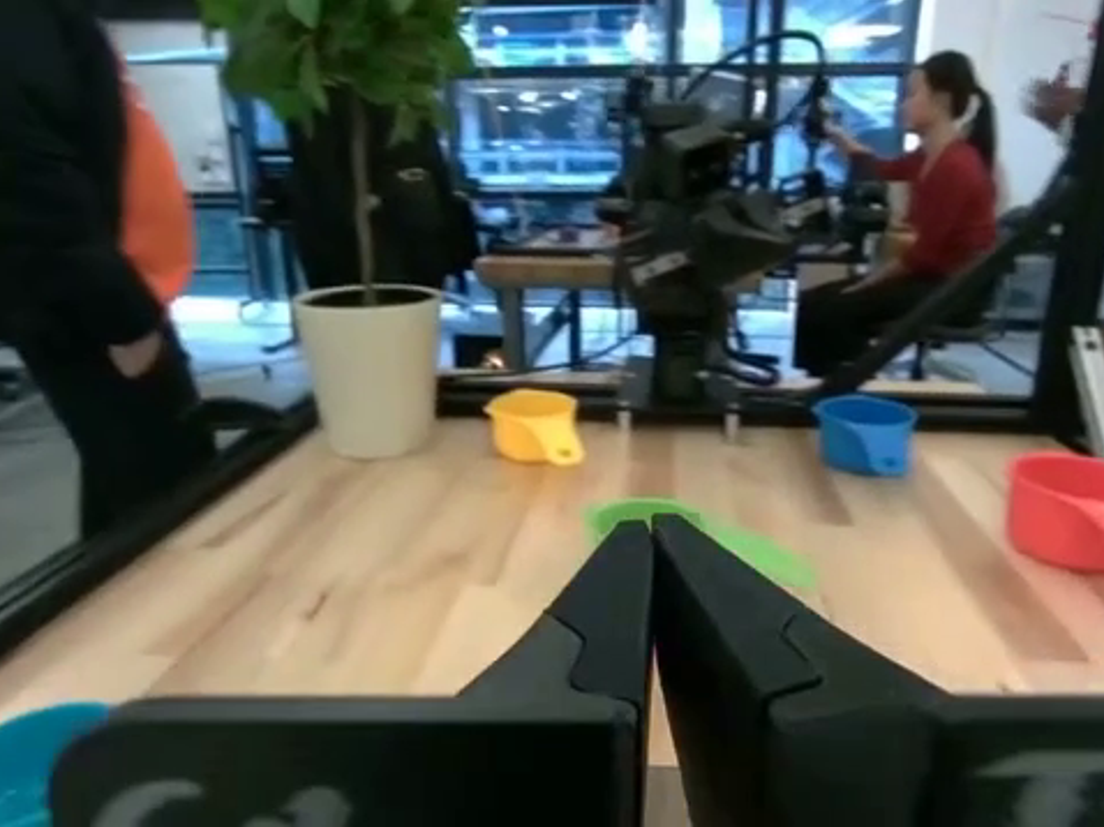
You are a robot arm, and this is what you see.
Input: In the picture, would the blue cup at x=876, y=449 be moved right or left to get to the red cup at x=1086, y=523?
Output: Right
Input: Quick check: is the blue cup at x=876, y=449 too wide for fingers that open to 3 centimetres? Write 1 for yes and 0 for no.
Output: 1
